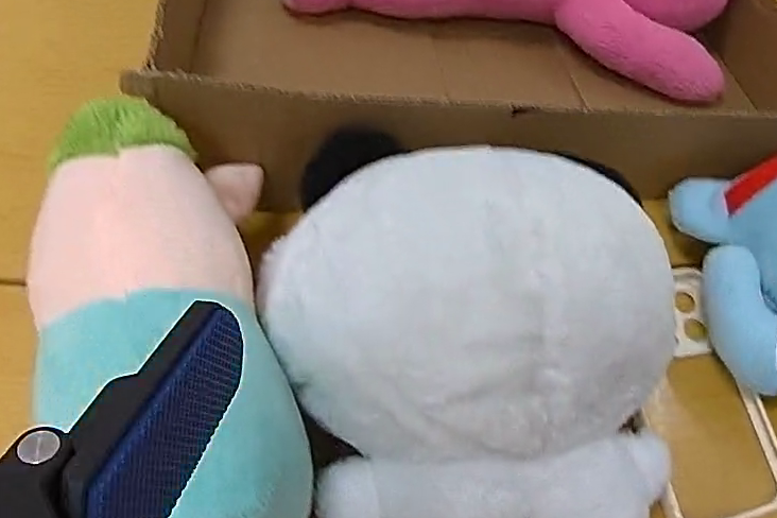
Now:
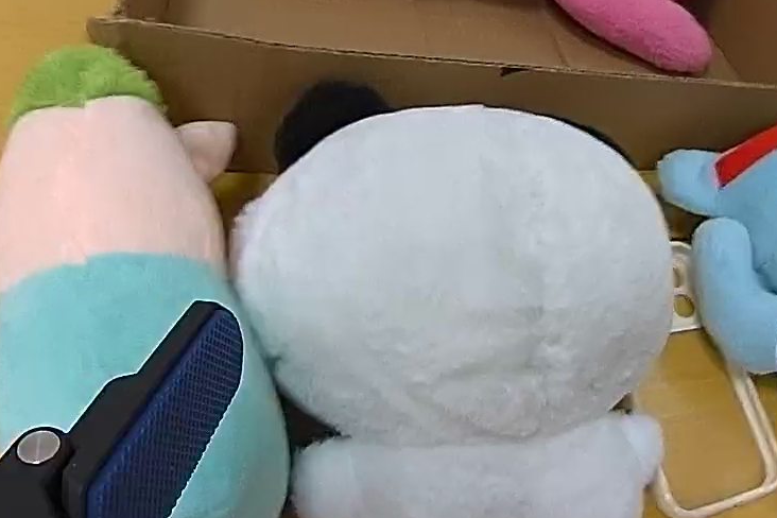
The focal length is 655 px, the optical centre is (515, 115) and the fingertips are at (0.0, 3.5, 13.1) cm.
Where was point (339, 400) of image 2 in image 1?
[358, 422]
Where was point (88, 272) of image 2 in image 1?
[128, 307]
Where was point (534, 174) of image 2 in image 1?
[536, 212]
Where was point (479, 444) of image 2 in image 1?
[487, 461]
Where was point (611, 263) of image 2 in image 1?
[610, 294]
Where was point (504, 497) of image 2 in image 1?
[512, 511]
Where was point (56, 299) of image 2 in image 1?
[99, 332]
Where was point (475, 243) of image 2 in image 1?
[481, 277]
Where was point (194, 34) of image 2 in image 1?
[220, 85]
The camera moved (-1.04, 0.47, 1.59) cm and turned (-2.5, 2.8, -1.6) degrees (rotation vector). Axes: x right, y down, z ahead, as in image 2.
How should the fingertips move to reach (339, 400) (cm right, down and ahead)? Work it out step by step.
In image 1: (358, 422)
Lens distortion: noticeable, but triangulation still works here
Without the rotation = (358, 422) rotated by (2.5, -2.8, 1.6) degrees = (319, 387)
Shift in x = 319 − 339 = -20 px
Pixels from centre = 319 − 515 = -196 px
Depth = (focal length × move right − pixels from centre × move ahead) / shift = (655 × (-1.04) − (-196) × 1.59) / (-20) = (-681.2 − (-311.64)) / (-20) = -369.56 / (-20) = 18.5 cm
Right of the camera ≈ -5.5 cm
Down from the camera ≈ 8.8 cm
Offset = (right, down, depth) − fingertips = (-5.5, 8.8, 18.5) − (0.0, 3.5, 13.1) = (-5.5, 5.3, 5.4) cm
Between the fingers? no
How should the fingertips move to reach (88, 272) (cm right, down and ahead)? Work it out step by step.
In image 1: (128, 307)
Lens distortion: too large to triangulate
Depth by eye ≈ 15.2 cm
Right of the camera ≈ -12.0 cm
Down from the camera ≈ 4.4 cm
Offset = (right, down, depth) − fingertips = (-12.0, 4.4, 15.2) − (0.0, 3.5, 13.1) = (-12.0, 0.9, 2.1) cm
Between the fingers? no
